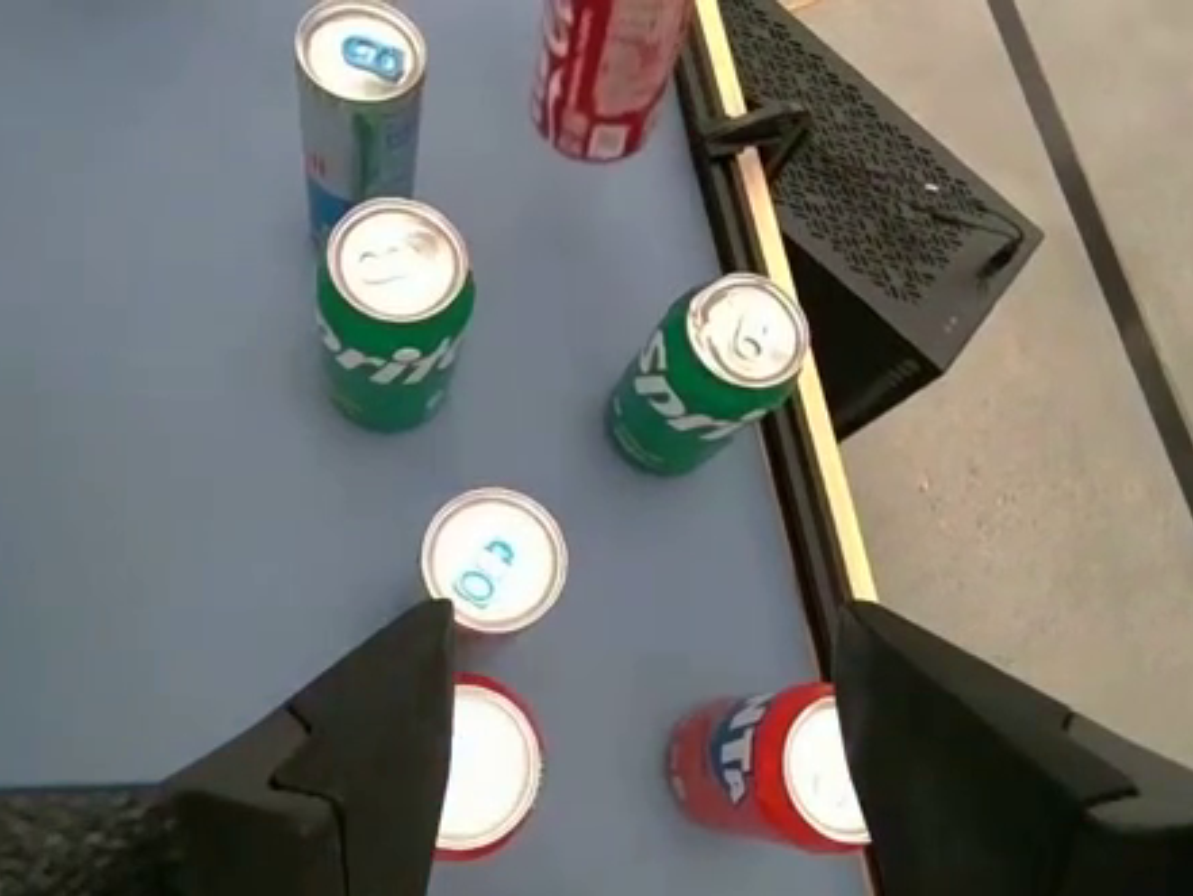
Scanning the image from left to right, is the green can at (x=712, y=369) passed before the small blue can at (x=358, y=39)? -> no
If you subtract the horizontal image position of the red can at (x=761, y=783) from that of the small blue can at (x=358, y=39), measured from the left edge, is the result positive? -> no
